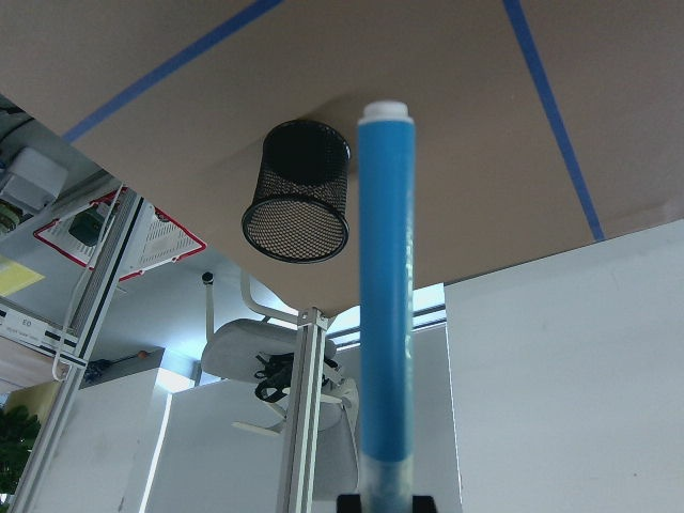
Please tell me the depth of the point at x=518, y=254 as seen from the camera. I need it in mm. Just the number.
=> 585
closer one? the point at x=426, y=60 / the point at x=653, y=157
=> point at x=426, y=60
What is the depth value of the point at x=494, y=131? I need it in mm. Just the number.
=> 440
